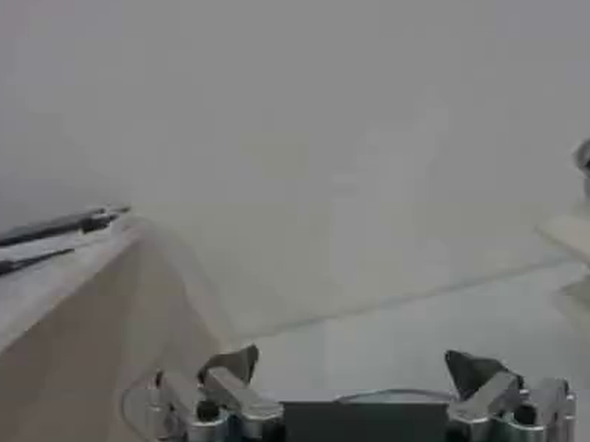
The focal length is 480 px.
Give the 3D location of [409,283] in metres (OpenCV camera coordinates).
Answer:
(0.164, 0.089, 0.678)

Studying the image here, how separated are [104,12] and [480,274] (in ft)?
1.958

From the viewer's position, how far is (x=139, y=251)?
0.692 m

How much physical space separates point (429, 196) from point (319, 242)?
0.162m

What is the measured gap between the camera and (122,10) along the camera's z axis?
610mm

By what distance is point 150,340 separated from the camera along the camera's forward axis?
0.731 m

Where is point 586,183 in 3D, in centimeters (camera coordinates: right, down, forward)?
(19.7, -2.5, 31.3)

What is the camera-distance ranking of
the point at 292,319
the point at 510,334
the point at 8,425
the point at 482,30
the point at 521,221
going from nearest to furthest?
the point at 510,334
the point at 482,30
the point at 521,221
the point at 292,319
the point at 8,425

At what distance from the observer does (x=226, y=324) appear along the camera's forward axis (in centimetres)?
71.9

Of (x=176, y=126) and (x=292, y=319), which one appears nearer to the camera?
(x=176, y=126)

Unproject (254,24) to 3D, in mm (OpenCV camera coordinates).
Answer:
(-49, -240, 601)

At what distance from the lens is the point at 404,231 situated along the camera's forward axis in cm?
65.8

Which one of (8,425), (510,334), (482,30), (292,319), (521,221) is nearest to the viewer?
(510,334)

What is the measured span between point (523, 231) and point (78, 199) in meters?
0.611

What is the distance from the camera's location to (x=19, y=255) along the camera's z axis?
0.599 m

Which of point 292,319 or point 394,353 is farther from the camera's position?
point 292,319

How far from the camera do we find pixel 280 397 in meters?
0.558

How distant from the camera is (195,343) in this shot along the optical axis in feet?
2.390

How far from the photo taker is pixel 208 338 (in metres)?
0.725

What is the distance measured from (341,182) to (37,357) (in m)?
0.526

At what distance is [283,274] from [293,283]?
0.064ft

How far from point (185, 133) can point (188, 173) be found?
5.2 cm

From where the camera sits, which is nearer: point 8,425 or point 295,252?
point 295,252
